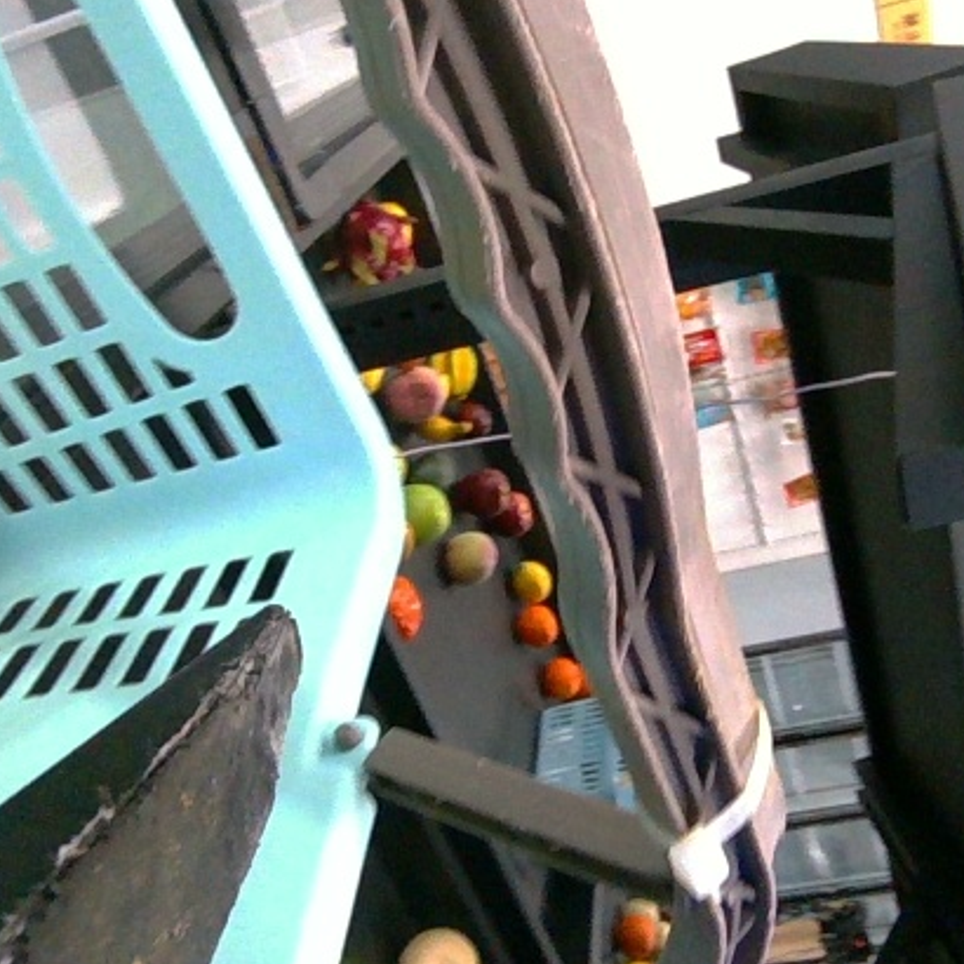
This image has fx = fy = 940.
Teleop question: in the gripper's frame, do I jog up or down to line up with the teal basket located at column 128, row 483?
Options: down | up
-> down
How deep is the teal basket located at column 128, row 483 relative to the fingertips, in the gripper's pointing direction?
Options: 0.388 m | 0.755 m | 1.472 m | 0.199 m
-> 0.199 m
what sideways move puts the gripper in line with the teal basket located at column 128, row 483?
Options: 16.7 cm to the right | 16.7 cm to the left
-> 16.7 cm to the left
